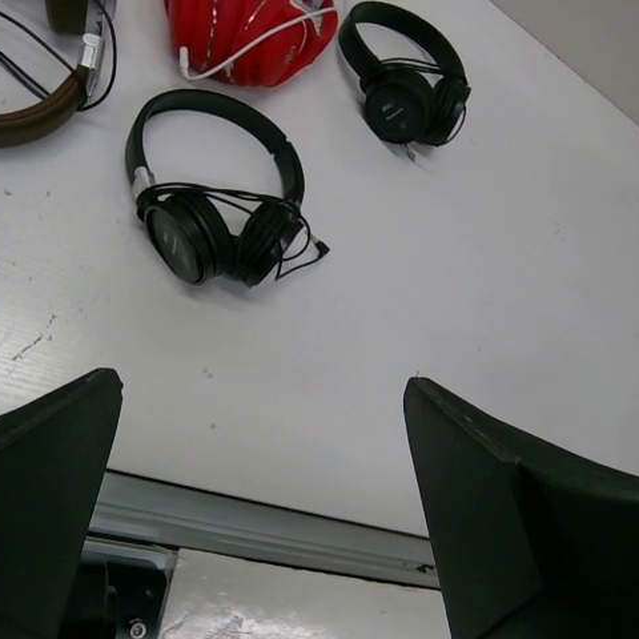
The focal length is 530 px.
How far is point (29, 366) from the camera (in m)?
0.34
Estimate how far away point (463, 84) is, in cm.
54.9
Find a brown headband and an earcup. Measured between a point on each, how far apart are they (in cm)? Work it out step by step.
Brown headband: at (9, 129), depth ≈ 34.1 cm
Earcup: at (273, 225), depth ≈ 37.9 cm
Difference across the image ≈ 18.2 cm
Depth difference = 37.9 - 34.1 = 3.8 cm
Straight-line distance = sqrt(difference across the image^2 + depth difference^2) = sqrt(18.2^2 + 3.8^2) = 18.6 cm
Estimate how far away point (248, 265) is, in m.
0.38
